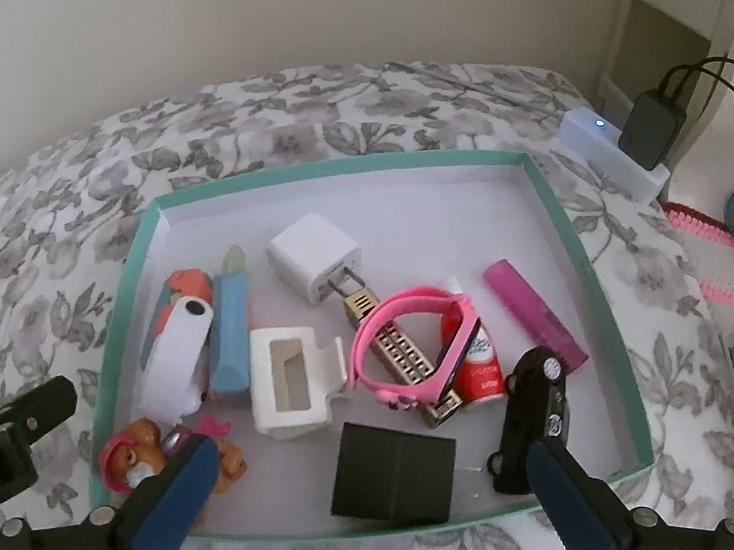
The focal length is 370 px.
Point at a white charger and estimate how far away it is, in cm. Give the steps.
Location: (310, 252)
Edge pixels: (285, 280), (342, 231)
Apparent span = sqrt((342 - 285)^2 + (280 - 231)^2) = 75 px
Real span: about 4.3 cm
Distance = focal length * real span / apparent span = 370 * 4.3 / 75 = 21.2 cm
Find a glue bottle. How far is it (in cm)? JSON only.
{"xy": [479, 380], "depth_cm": 17.0}
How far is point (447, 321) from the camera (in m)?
0.189
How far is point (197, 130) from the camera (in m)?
0.337
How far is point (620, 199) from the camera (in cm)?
26.1
